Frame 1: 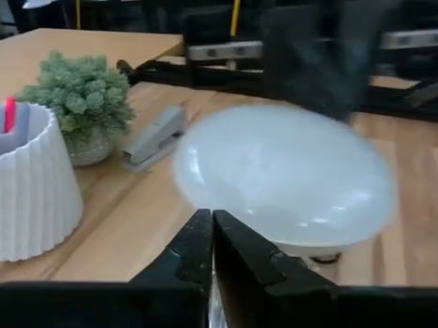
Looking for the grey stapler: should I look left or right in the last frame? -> Left.
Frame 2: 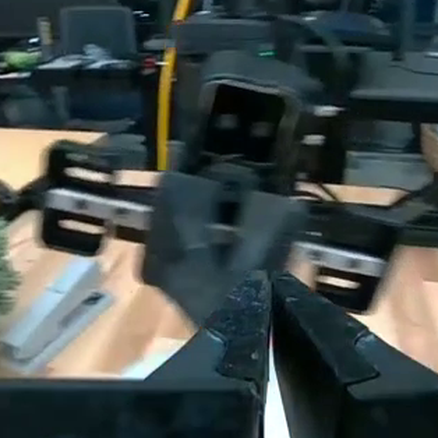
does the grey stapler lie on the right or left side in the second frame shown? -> Left.
